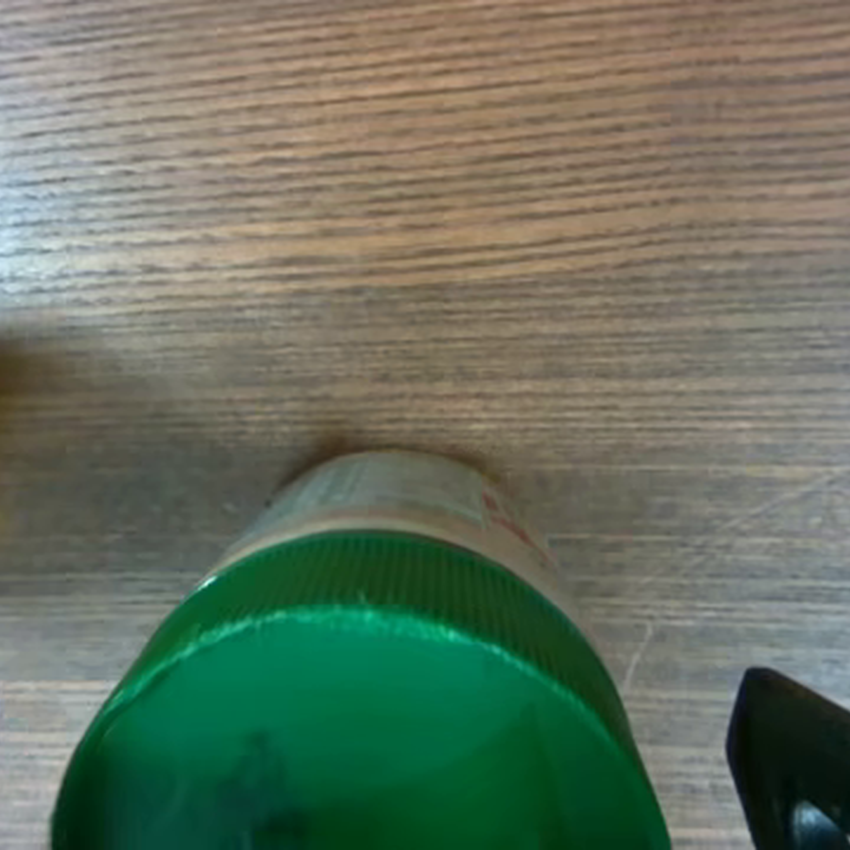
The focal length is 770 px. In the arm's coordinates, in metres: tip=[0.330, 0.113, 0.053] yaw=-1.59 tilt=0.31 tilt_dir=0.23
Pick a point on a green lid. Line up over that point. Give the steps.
Green lid: pixel (364, 700)
Where the gripper would land: (359, 704)
Offset right in the image ~ 0.003 m
Offset up in the image ~ 0.011 m
Image right, in the arm's axes = (cos(yaw), sin(yaw)) = (cos(-1.59), sin(-1.59)) = (-0.019, -1.000)
Image up, in the arm's axes = (-sin(yaw), cos(yaw)) = (1.000, -0.019)
Move = offset right * image right + offset up * image up = 0.003 * (-0.019, -1.000) + 0.011 * (1.000, -0.019) = (0.011, -0.003) m
New position = tip + move = (0.330, 0.113) + (0.011, -0.003) = (0.341, 0.110) m
Length of the move = sqrt(0.011**2 + (-0.003)**2) = 0.011 m
Lined up already (within 0.02 m)? 0.011 < 0.02, so yes
